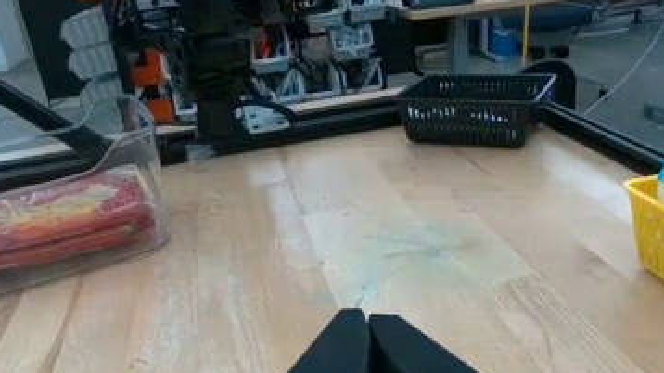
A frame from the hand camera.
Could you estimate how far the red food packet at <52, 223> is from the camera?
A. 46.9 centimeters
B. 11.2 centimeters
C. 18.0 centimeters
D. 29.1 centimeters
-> A
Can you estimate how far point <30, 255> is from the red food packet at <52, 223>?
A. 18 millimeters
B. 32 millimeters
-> B
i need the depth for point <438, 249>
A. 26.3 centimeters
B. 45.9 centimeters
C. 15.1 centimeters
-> B
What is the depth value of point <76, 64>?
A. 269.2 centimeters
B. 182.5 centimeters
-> A
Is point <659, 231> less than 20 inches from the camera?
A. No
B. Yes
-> B
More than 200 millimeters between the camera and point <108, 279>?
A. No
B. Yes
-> B
